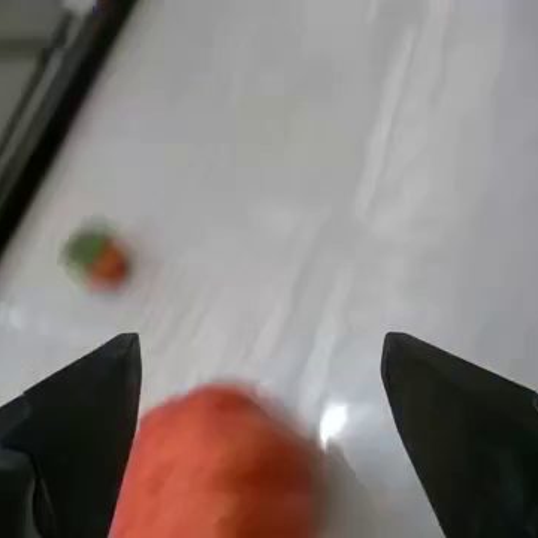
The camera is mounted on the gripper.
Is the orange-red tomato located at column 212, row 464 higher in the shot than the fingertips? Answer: No.
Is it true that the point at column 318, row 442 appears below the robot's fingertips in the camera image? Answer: Yes.
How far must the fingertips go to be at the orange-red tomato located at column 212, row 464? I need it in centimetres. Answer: Roughly 7.5 centimetres.
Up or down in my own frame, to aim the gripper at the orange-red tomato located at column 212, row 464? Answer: Down.
